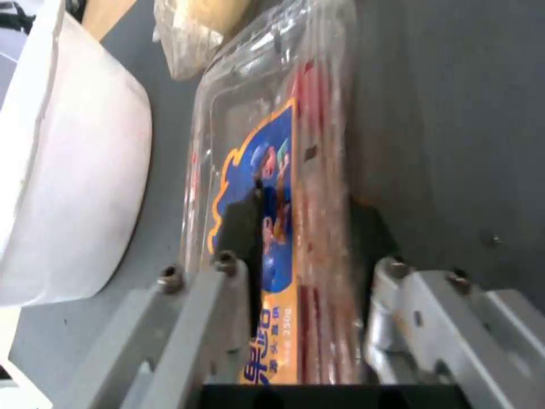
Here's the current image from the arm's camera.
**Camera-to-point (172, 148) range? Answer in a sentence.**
The picture puts point (172, 148) at a depth of 26.2 centimetres.

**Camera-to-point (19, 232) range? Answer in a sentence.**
The picture puts point (19, 232) at a depth of 19.0 centimetres.

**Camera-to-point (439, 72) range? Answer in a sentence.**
The picture puts point (439, 72) at a depth of 13.1 centimetres.

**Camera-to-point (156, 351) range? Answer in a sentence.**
The picture puts point (156, 351) at a depth of 7.0 centimetres.

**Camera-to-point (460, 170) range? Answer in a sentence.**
The picture puts point (460, 170) at a depth of 11.9 centimetres.

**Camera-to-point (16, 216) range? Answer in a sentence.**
The picture puts point (16, 216) at a depth of 18.6 centimetres.

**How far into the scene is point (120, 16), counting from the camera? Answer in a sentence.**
Relative to the camera, point (120, 16) sits at a depth of 43.8 centimetres.

